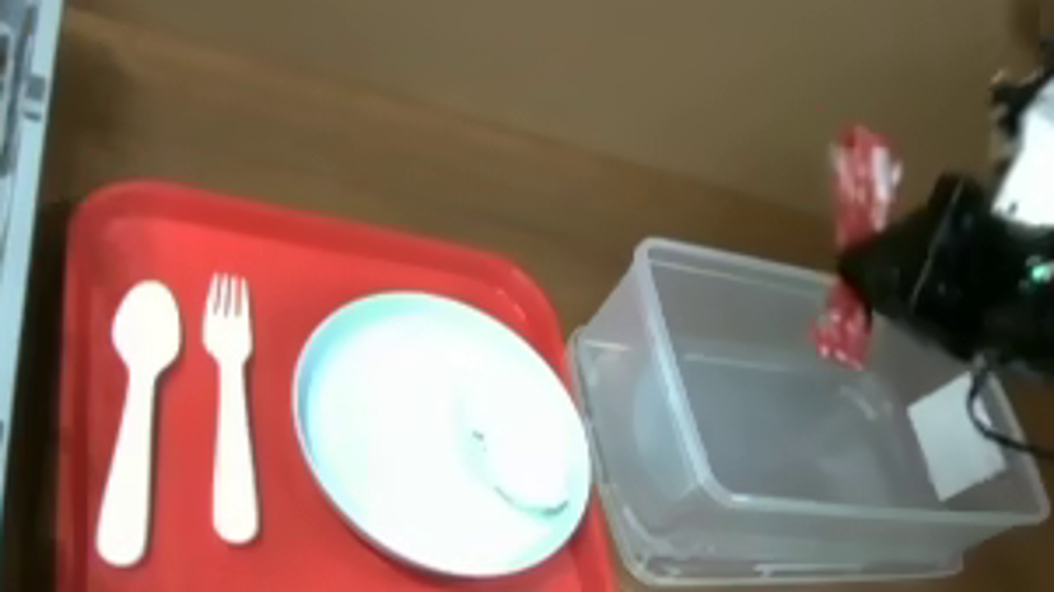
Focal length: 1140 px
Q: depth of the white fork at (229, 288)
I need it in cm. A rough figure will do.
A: roughly 63cm
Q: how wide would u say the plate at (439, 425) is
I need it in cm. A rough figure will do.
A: roughly 18cm
